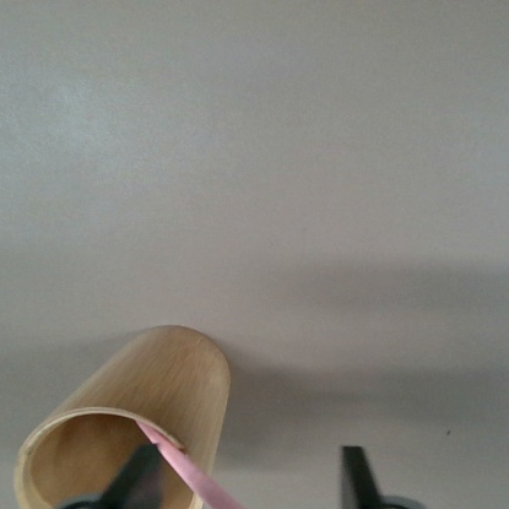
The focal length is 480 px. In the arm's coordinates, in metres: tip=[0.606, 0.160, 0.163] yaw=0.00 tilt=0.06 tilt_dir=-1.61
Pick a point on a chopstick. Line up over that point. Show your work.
Chopstick: pixel (215, 503)
Spot straight below the gripper: (267, 342)
Gap right in the picture: about -0.012 m
Gap up in the picture: about -0.008 m
Picture right, in the arm's axes = (cos(yaw), sin(yaw)) = (cos(0.00), sin(0.00)) = (1.000, 0.000)
Picture up, in the arm's axes = (-sin(yaw), cos(yaw)) = (0.000, 1.000)
Move = gap right * picture right + gap up * picture up = -0.012 * (1.000, 0.000) + (-0.008) * (0.000, 1.000) = (-0.012, -0.008) m
New position = tip + move = (0.606, 0.160) + (-0.012, -0.008) = (0.594, 0.152) m
Length of the move = sqrt((-0.012)^2 + (-0.008)^2) = 0.014 m
Lined up before the move (within 0.02 m)? 0.014 < 0.02, so yes
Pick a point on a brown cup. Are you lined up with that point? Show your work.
Brown cup: pixel (134, 415)
Spot straight below the gripper: (267, 342)
Gap right in the picture: about -0.052 m
Gap up in the picture: about 0.004 m
Picture right, in the arm's axes = (cos(yaw), sin(yaw)) = (cos(0.00), sin(0.00)) = (1.000, 0.000)
Picture up, in the arm's axes = (-sin(yaw), cos(yaw)) = (0.000, 1.000)
Move = gap right * picture right + gap up * picture up = -0.052 * (1.000, 0.000) + 0.004 * (0.000, 1.000) = (-0.052, 0.004) m
New position = tip + move = (0.606, 0.160) + (-0.052, 0.004) = (0.554, 0.164) m
Length of the move = sqrt((-0.052)^2 + 0.004^2) = 0.052 m
Lined up (within 0.02 m)? 0.052 >= 0.02, so no
